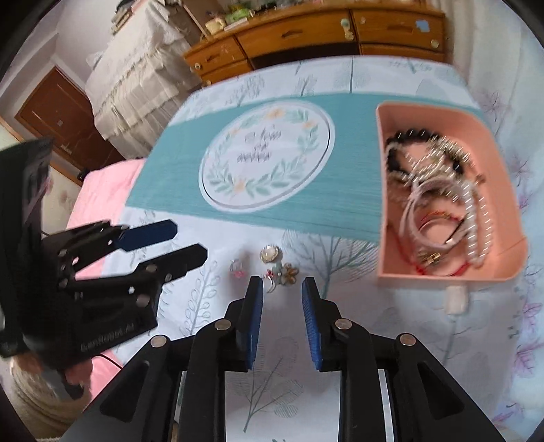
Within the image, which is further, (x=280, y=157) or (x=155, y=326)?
(x=280, y=157)

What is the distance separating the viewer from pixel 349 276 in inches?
6.62

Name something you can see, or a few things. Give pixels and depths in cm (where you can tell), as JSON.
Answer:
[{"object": "ring", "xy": [238, 266]}, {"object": "brooch", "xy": [270, 252], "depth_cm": 20.4}, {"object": "earrings", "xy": [284, 271], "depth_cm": 19.3}, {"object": "wooden dresser", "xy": [307, 38]}, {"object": "pink tray", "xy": [441, 115], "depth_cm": 15.2}]

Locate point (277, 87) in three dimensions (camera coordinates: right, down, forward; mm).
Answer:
(8, -252, 343)

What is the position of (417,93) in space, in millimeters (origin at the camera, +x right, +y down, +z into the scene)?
(211, -193, 218)

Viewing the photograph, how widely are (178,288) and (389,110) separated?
318 millimetres

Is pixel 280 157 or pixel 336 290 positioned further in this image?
pixel 280 157

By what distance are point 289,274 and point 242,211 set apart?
9.4cm

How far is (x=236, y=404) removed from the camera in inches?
5.94

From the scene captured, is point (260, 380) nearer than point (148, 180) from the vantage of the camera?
Yes

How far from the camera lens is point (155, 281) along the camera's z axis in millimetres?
107

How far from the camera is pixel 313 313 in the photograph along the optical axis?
8.4 centimetres

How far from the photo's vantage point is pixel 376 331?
0.457 feet

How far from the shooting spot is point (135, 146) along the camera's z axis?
1.591 m

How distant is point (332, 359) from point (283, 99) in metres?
0.357

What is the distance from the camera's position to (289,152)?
0.254 meters

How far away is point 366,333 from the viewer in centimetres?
6.8

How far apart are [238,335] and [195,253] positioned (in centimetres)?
8.6
